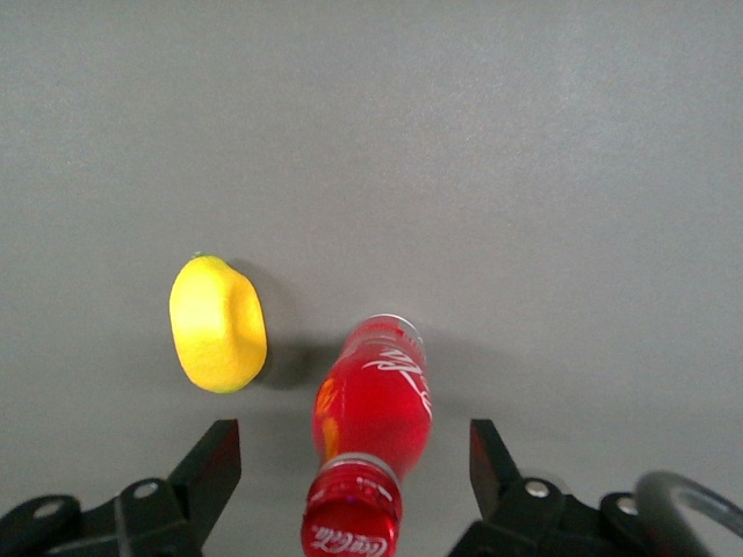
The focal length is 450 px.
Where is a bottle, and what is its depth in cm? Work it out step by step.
Pixel: (373, 403)
Endpoints: (312, 432), (426, 443)
Size in the image = sqrt((426 - 312)**2 + (443 - 432)**2) = 115 px
Actual size ~ 4.0 cm
Distance = focal length * actual size / size in the image = 450 * 4.0 / 115 = 15.7 cm
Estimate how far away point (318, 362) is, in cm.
29.6
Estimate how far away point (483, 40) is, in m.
0.273
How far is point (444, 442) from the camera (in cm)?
29.9
